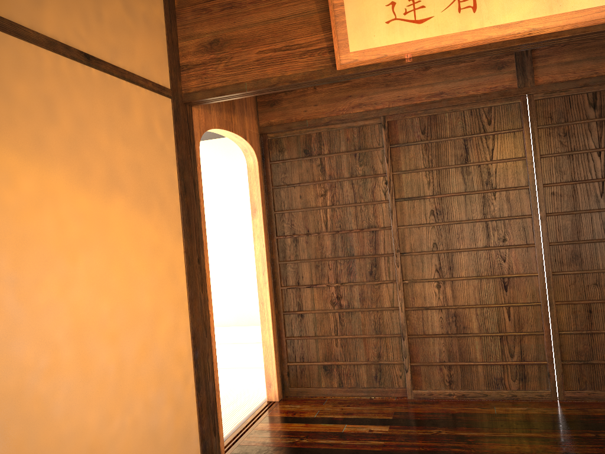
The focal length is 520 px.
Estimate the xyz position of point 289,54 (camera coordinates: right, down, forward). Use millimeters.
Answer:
(-69, -814, 2703)

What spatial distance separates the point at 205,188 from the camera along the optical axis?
7.33m

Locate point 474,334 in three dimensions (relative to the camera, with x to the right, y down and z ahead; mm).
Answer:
(1164, 827, 3541)

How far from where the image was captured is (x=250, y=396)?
13.3 feet

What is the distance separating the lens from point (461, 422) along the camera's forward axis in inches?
125

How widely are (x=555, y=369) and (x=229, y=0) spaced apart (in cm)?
302

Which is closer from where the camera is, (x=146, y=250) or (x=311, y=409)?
(x=146, y=250)

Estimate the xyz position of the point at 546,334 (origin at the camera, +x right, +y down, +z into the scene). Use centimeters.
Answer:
(159, 80, 341)

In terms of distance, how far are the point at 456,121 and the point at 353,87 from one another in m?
0.76

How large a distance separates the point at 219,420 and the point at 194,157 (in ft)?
4.87

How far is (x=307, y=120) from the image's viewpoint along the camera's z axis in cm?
387

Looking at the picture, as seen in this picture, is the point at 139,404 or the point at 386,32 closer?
the point at 139,404

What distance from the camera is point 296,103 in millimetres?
3904

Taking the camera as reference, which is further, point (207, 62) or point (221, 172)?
point (221, 172)

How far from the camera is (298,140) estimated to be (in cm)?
397

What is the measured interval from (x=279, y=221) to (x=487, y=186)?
4.98 ft

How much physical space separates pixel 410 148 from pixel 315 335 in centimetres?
154

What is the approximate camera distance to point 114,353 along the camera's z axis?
7.03ft

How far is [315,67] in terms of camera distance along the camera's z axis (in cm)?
266

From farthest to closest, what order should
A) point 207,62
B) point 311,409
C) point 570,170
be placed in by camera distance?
1. point 311,409
2. point 570,170
3. point 207,62

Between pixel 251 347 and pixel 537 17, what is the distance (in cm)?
444

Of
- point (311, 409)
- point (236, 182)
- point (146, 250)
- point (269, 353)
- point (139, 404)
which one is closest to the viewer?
point (139, 404)

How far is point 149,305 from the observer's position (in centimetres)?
241
